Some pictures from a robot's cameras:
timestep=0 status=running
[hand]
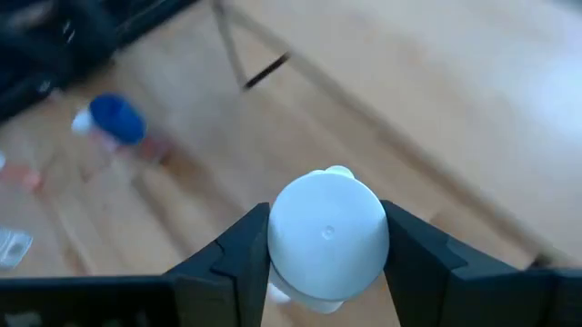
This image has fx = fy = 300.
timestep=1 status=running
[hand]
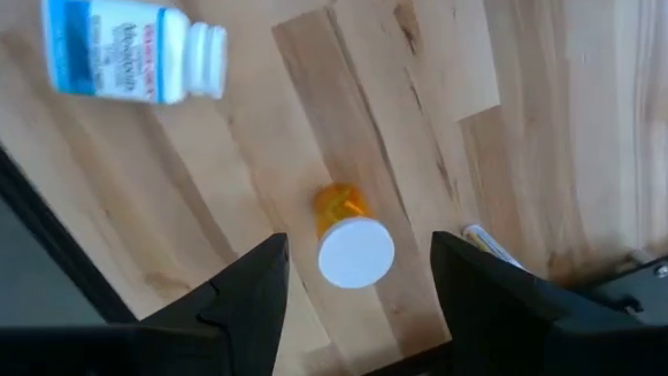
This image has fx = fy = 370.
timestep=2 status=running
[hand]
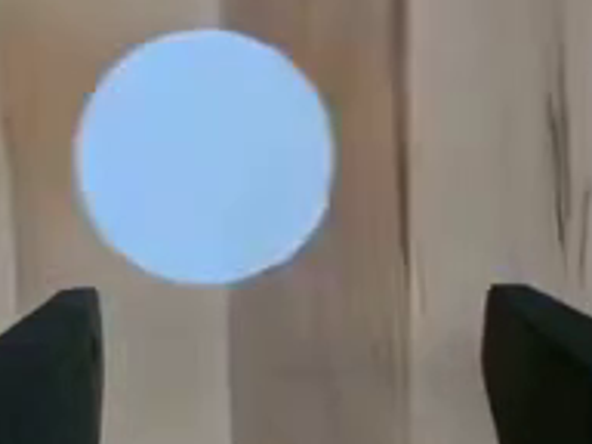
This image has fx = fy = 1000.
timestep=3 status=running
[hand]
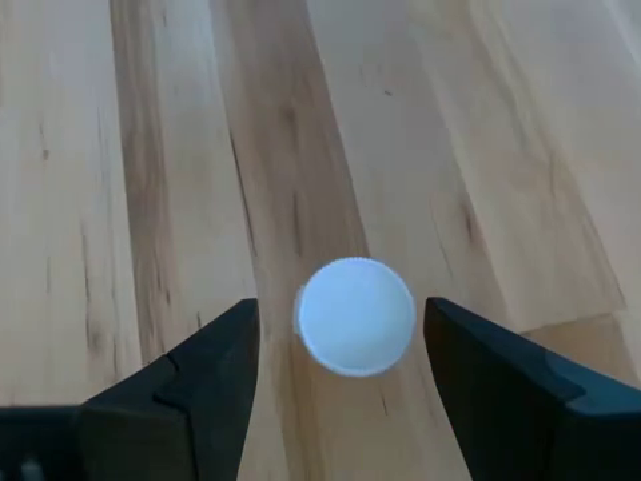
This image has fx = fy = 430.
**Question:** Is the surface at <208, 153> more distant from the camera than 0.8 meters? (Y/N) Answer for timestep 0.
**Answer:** N

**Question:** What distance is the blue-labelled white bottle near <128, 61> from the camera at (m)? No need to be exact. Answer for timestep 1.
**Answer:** about 0.18 meters

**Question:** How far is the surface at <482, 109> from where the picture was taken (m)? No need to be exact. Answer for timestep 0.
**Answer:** about 0.21 meters

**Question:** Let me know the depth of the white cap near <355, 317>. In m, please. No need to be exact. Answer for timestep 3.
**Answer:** about 0.10 meters

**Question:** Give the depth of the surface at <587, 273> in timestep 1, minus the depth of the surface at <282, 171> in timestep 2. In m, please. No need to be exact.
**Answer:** 0.17 meters

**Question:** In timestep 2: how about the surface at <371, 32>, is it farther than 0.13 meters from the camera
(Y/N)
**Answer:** Y

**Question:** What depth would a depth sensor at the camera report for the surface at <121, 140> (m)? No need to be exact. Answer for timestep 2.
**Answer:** about 0.17 meters

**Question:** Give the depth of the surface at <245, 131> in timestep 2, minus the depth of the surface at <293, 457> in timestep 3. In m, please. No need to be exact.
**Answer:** 0.03 meters

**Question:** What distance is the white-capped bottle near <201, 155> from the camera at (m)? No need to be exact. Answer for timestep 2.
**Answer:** about 0.17 meters

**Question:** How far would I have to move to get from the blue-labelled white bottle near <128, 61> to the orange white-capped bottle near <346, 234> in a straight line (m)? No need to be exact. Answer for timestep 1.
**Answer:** about 0.14 meters

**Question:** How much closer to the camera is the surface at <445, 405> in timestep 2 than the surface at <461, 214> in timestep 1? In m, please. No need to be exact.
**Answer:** 0.04 meters

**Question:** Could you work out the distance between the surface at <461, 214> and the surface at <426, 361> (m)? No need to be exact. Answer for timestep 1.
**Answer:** about 0.15 meters

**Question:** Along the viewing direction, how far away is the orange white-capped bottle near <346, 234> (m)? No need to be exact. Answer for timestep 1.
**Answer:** about 0.21 meters

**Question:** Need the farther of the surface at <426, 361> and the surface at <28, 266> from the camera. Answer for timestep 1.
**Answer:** the surface at <426, 361>

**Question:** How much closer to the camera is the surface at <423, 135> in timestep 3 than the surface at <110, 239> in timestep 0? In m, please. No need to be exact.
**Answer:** 0.16 meters

